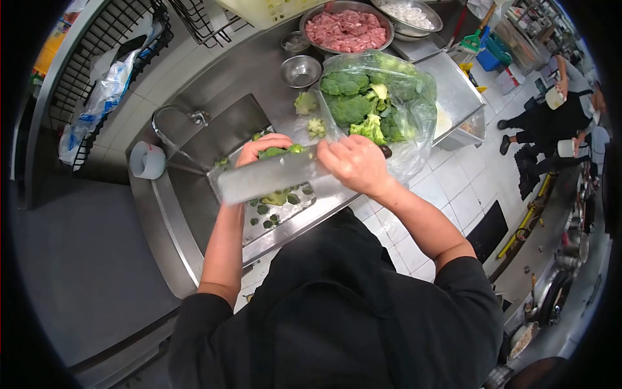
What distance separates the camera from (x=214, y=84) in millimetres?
718

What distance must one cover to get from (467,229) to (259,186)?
1.794 metres

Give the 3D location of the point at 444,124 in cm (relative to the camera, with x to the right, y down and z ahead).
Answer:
(48.8, -23.6, 60.1)

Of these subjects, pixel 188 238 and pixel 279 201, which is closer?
pixel 279 201

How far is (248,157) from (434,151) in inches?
61.82

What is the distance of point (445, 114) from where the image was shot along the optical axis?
59.5 cm

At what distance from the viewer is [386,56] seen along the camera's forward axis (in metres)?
0.476

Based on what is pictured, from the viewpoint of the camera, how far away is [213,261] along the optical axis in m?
0.351

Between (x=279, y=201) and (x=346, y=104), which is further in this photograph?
(x=346, y=104)

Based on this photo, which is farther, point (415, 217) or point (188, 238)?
point (188, 238)

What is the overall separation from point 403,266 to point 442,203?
599mm

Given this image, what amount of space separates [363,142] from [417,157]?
24.6cm

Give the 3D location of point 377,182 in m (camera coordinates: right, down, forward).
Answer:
(0.108, -0.009, 0.327)

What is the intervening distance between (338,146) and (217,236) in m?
0.286

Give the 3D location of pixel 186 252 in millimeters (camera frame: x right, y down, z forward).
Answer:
(-526, 267, 668)

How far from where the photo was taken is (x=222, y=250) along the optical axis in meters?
0.355

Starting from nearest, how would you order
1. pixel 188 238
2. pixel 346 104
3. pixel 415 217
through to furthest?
pixel 415 217 → pixel 346 104 → pixel 188 238

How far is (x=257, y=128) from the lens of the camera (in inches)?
40.71

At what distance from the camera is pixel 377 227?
1454 millimetres

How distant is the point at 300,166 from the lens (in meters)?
0.310

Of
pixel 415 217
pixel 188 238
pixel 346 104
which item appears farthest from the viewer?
pixel 188 238

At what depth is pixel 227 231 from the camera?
361 millimetres

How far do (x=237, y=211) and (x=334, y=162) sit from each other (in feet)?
0.685
